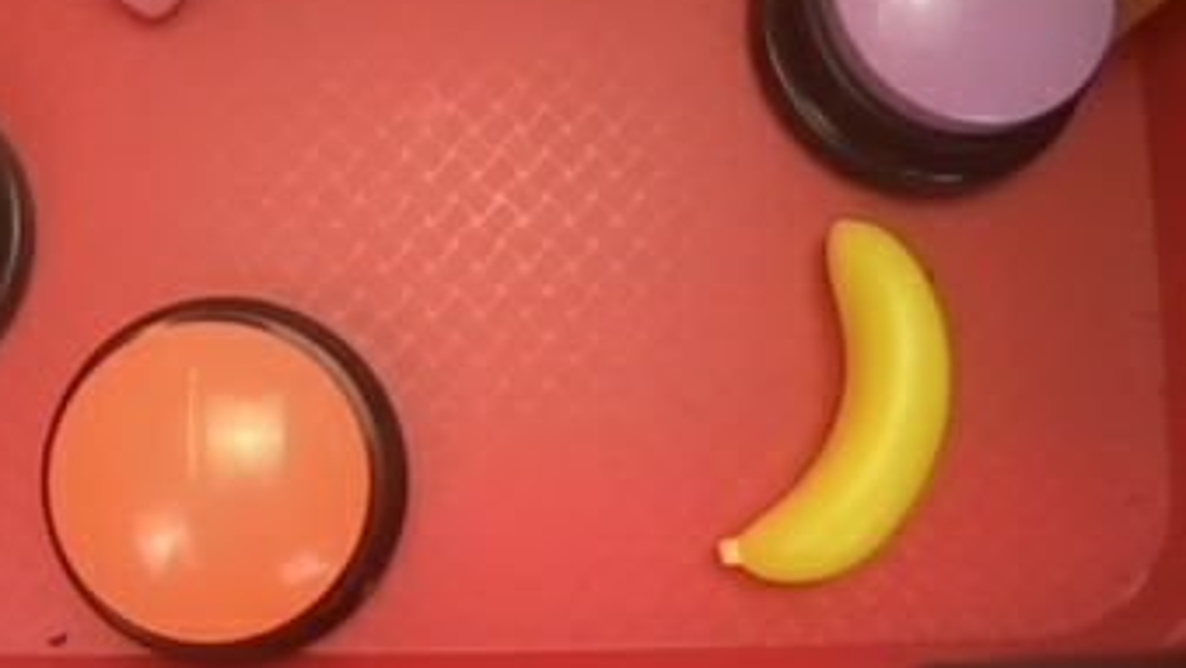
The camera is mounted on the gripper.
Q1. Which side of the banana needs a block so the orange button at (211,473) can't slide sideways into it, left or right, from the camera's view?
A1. Left.

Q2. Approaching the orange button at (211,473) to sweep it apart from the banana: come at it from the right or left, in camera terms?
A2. Right.

